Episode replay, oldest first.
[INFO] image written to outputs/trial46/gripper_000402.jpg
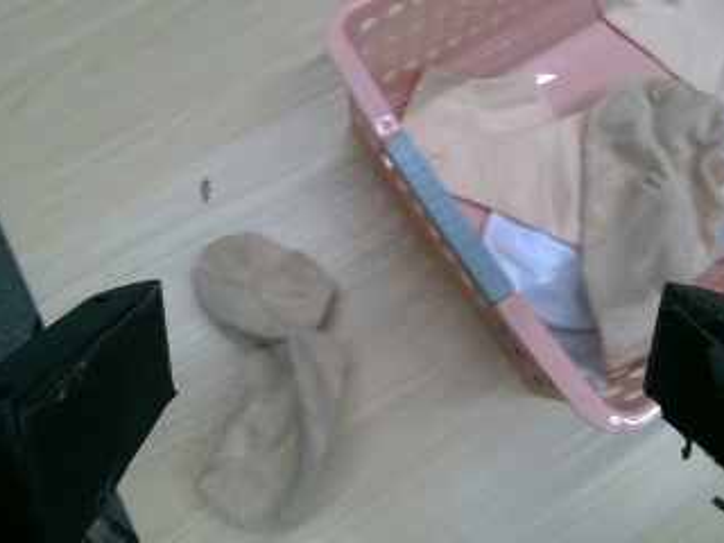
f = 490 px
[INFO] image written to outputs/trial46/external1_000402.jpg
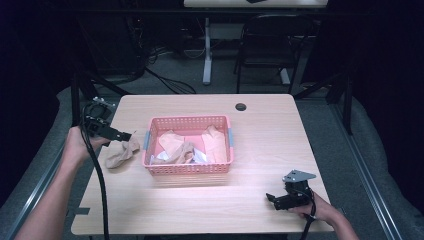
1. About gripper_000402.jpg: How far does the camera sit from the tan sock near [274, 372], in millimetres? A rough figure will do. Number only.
248
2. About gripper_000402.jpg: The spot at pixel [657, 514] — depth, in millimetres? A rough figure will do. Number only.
250
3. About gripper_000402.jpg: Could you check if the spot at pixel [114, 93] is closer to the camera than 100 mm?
Nope
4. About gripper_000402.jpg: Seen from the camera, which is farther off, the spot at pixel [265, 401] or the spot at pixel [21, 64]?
spot at pixel [21, 64]
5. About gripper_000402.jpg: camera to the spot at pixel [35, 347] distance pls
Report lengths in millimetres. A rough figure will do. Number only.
68
